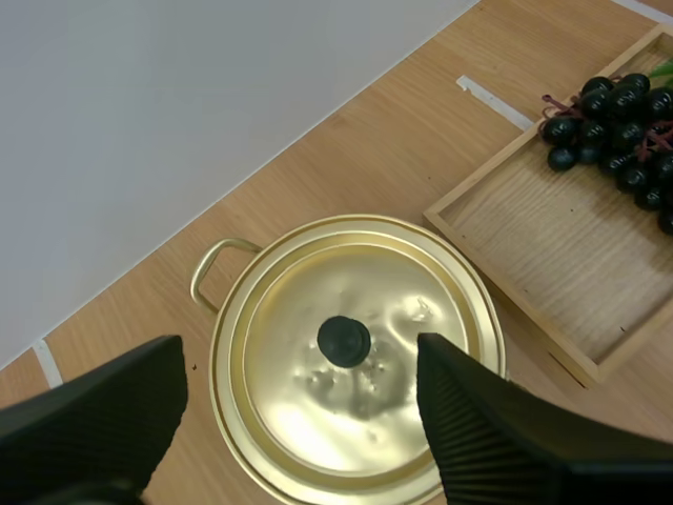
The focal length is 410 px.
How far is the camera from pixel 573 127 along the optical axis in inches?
11.69

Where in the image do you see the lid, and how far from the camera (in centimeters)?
[317, 422], 22.5 centimeters

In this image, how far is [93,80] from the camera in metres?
0.238

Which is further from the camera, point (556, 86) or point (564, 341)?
point (556, 86)

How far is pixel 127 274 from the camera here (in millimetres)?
371

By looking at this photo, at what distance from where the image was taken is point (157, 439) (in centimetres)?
10.2

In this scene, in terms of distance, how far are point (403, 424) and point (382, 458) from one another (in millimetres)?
21

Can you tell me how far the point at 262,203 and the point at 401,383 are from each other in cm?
21.7

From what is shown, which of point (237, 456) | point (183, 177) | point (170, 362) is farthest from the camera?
point (183, 177)

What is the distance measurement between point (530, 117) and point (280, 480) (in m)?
0.339

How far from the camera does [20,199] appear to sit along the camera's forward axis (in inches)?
10.26

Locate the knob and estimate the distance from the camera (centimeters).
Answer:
(344, 341), 20.8 centimeters

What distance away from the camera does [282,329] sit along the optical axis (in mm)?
246

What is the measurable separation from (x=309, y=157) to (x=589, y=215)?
238 mm

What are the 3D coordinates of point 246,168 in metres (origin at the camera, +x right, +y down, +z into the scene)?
(-0.090, -0.076, 0.378)

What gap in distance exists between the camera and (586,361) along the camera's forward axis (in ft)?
0.835

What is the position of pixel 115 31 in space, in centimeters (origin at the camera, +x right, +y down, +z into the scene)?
(-12.8, -12.3, 22.7)

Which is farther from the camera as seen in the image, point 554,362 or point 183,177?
point 183,177

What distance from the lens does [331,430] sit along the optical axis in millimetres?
223
